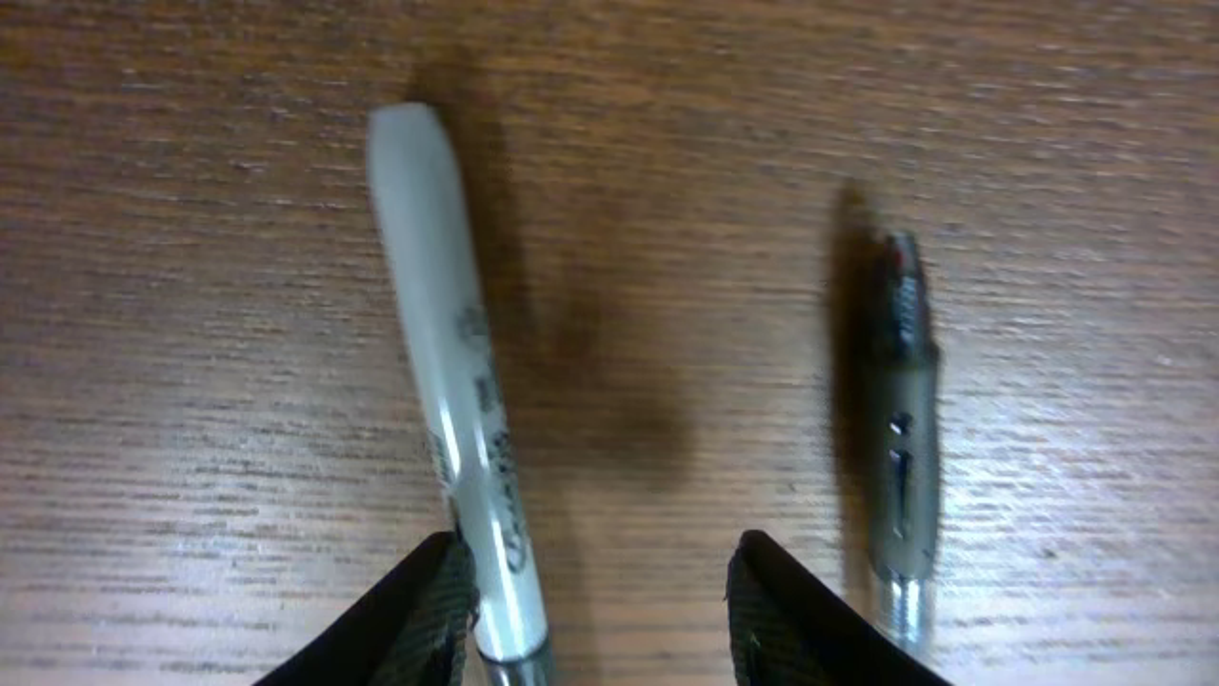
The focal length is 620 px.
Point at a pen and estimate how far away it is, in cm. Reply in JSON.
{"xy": [903, 353], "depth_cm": 8.7}
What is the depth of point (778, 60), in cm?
8.0
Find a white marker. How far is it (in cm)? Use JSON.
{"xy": [412, 161], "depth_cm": 7.8}
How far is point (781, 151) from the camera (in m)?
0.09
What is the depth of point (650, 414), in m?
0.10
